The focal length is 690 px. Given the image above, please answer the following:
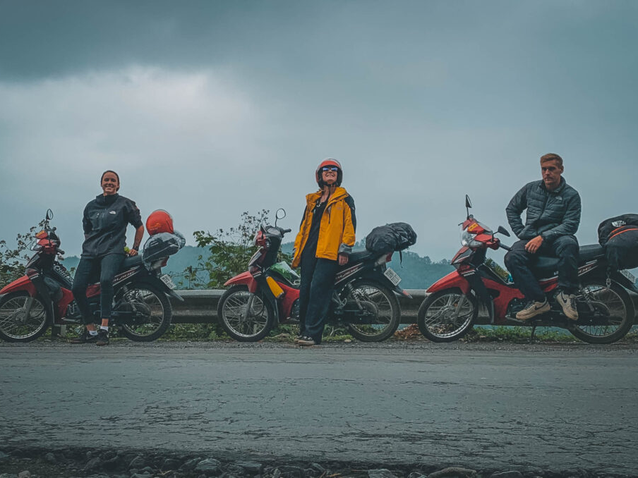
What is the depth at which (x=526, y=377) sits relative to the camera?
15.4 ft

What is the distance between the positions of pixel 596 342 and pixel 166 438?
18.8 ft

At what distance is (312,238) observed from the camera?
300 inches

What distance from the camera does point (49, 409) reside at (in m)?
3.65

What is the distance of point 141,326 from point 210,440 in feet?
17.9

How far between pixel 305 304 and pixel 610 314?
325 centimetres

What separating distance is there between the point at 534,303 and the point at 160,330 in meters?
4.22

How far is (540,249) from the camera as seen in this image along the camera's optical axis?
7.48m

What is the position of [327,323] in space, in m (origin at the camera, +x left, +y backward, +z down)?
(-0.10, -7.71, 0.95)

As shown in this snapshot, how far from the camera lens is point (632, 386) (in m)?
4.34

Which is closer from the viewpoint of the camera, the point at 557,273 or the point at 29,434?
the point at 29,434

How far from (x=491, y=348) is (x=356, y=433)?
4144 millimetres

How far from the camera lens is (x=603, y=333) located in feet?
24.4

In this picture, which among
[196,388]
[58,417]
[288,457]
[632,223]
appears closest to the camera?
[288,457]

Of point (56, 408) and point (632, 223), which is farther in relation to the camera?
point (632, 223)

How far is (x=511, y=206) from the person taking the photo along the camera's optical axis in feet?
25.4

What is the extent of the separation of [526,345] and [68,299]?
537 cm

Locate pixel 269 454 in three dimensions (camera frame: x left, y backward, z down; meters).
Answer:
(0.20, -2.74, 0.86)

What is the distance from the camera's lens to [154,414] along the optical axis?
11.4ft

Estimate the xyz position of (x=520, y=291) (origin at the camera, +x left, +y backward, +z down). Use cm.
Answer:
(-221, -756, 58)

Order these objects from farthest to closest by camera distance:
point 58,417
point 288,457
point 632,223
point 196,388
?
point 632,223 > point 196,388 > point 58,417 > point 288,457

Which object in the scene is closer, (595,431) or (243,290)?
(595,431)

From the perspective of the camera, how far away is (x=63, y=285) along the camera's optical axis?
8.42 m
